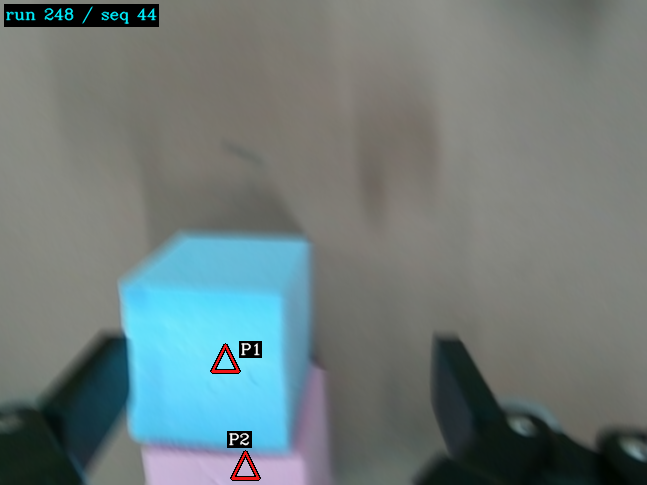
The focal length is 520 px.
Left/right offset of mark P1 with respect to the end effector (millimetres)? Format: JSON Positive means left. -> {"left_mm": 20}
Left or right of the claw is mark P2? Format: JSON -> {"answer": "left"}
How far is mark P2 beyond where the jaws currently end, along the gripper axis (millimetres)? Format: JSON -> {"answer_mm": 14}
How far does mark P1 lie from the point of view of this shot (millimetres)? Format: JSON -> {"answer_mm": 176}
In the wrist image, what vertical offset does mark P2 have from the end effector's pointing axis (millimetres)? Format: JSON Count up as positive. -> {"up_mm": -44}
